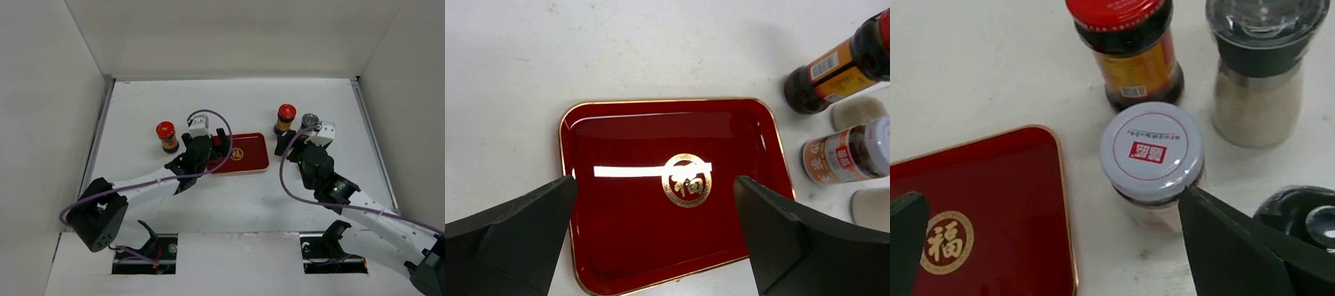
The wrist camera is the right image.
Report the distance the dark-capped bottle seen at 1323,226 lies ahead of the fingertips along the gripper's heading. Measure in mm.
14
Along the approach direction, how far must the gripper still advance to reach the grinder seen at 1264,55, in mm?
106
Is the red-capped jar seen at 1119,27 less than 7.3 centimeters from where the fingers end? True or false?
false
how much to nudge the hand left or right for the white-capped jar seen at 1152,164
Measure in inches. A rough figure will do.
2 to the right
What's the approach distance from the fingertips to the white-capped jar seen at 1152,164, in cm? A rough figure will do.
7
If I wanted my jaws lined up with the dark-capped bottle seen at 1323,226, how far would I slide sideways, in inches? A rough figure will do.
5 to the right
